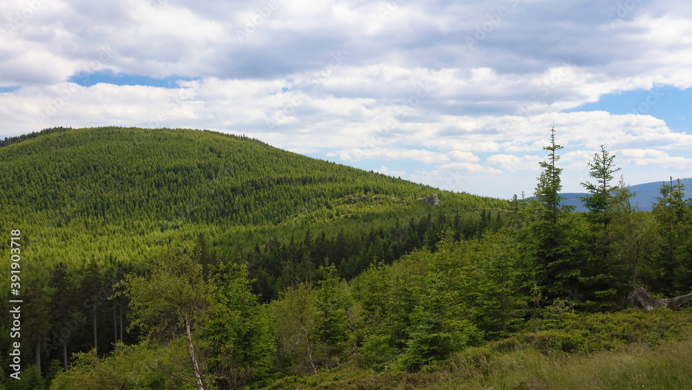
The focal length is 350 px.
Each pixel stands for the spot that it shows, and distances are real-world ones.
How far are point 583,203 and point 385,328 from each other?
18.0m

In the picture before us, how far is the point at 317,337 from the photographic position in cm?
3569

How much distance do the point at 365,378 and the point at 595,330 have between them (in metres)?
11.8

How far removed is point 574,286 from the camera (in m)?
22.2

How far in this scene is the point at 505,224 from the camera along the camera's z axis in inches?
1881

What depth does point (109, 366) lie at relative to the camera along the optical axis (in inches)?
1467

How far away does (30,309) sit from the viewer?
200ft

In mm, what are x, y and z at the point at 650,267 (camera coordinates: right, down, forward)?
(21308, 5091, 24562)

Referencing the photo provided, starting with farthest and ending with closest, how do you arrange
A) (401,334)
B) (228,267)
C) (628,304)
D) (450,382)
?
(228,267) > (401,334) > (628,304) > (450,382)

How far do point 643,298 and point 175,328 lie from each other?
27.9m

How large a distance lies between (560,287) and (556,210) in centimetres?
482

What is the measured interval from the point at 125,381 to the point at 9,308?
51162 mm

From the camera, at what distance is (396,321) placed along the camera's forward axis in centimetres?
2992

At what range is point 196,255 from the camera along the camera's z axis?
87.7 ft

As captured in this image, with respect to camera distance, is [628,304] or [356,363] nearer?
[628,304]

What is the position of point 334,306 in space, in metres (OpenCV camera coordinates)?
(-1.23, 11.99, 37.72)

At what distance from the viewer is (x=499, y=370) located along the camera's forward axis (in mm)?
13172

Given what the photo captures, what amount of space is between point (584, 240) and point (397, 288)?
1384 centimetres

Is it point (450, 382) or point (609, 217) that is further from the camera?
point (609, 217)

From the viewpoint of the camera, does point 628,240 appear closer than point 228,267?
Yes

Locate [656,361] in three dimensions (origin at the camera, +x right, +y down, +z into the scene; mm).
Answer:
(9205, 4946, 10398)

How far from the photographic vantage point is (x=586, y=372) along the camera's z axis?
1054 centimetres

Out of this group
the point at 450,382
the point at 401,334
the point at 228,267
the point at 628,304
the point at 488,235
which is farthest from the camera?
the point at 488,235
